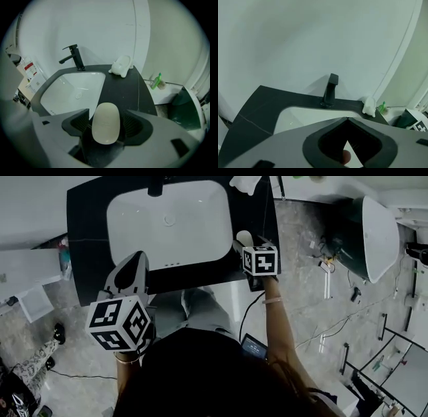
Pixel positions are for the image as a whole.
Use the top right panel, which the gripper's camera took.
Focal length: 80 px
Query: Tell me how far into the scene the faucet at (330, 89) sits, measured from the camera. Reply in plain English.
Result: Estimated at 37.9 cm.
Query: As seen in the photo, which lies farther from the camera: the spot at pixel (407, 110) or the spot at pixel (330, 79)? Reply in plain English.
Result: The spot at pixel (407, 110) is deeper.
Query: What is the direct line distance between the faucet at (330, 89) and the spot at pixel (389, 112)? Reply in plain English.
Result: 122.0 cm
